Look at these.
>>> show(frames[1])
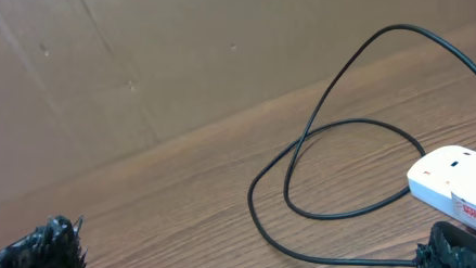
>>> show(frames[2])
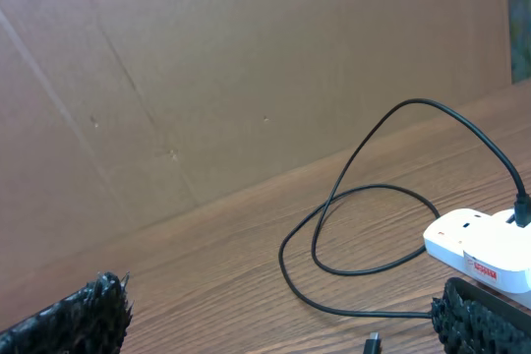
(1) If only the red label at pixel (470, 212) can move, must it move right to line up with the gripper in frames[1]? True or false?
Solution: False
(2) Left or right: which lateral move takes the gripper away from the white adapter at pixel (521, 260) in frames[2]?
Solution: Left
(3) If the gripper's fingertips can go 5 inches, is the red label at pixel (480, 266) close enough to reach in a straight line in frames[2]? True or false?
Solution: False
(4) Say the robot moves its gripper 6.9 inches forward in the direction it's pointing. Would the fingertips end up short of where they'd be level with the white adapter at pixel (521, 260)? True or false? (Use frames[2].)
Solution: False
